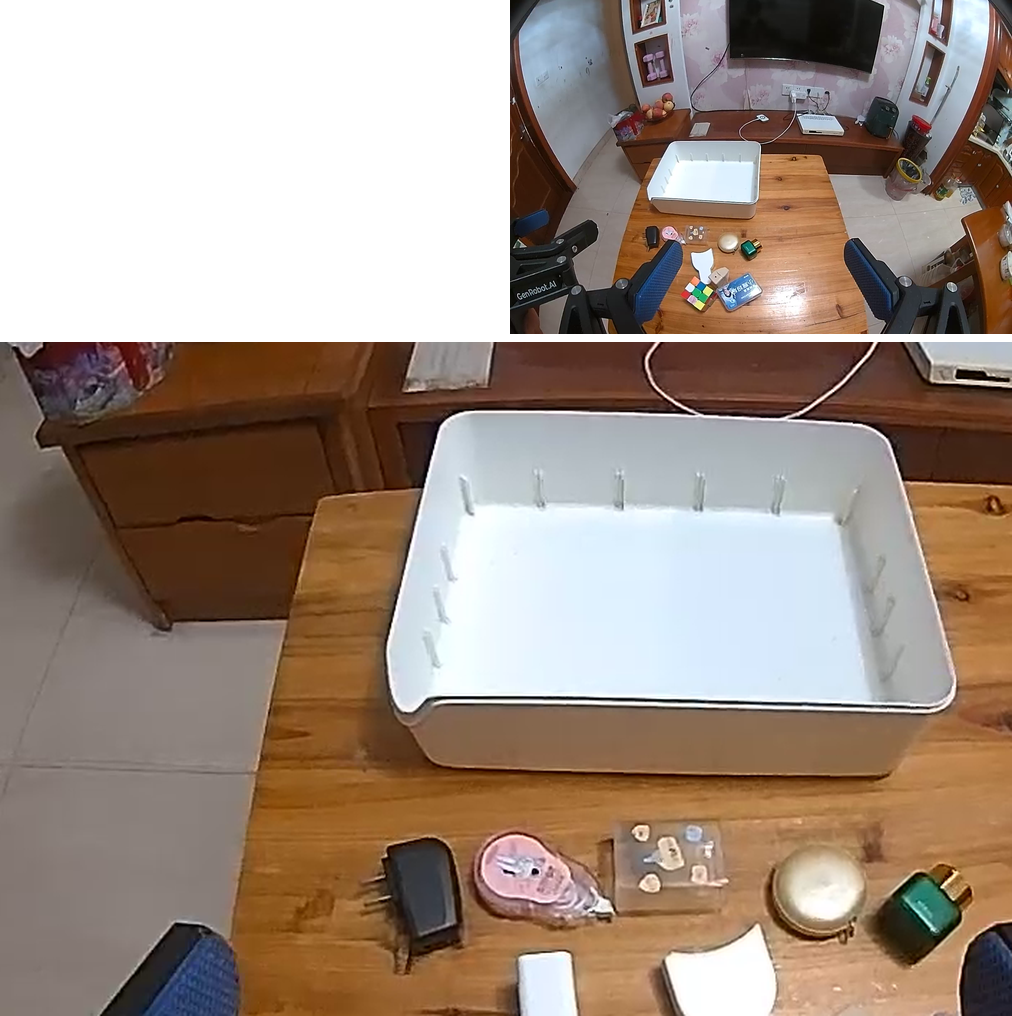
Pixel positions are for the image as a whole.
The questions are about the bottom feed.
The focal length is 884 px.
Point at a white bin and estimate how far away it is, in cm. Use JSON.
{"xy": [448, 643], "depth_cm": 56.1}
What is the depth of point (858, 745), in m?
0.47
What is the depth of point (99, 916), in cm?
109.3
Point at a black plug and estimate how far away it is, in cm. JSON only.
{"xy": [426, 896], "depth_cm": 43.9}
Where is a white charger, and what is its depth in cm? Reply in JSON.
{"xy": [550, 1011], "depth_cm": 38.4}
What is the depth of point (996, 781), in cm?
50.0
